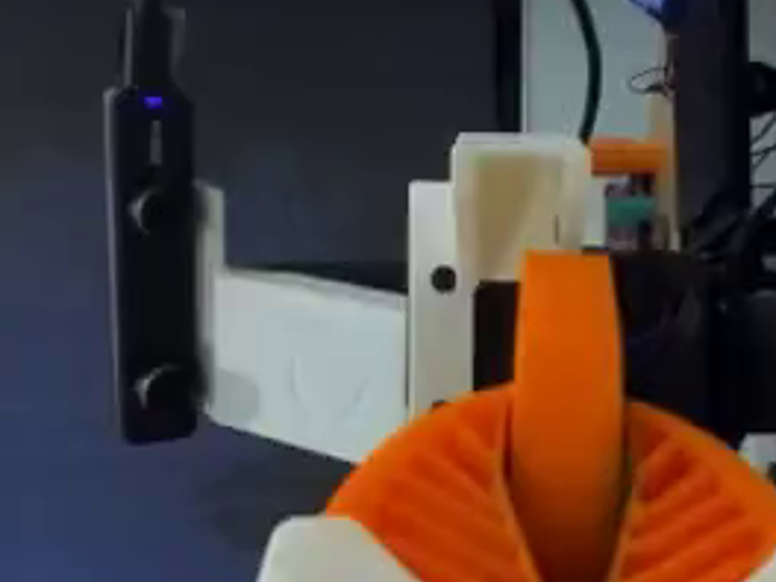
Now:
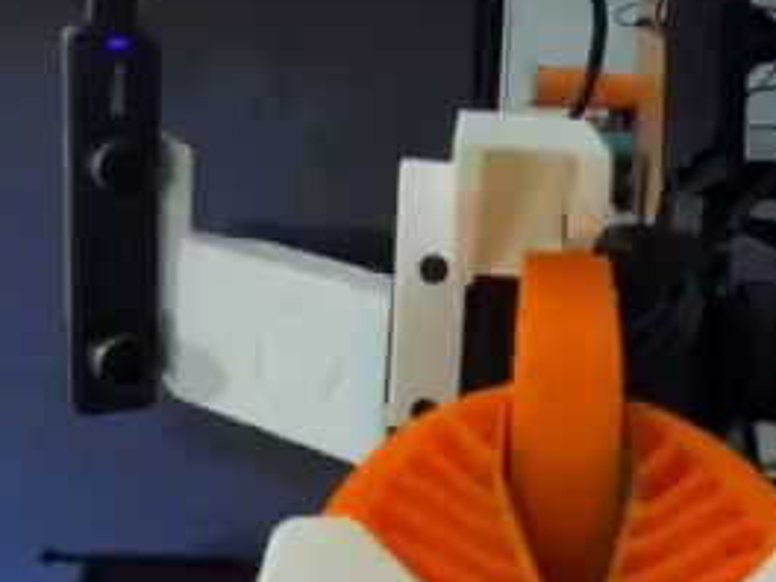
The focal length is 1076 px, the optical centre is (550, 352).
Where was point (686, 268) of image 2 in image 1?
[686, 279]
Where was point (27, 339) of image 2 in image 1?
[70, 429]
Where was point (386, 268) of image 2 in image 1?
[402, 287]
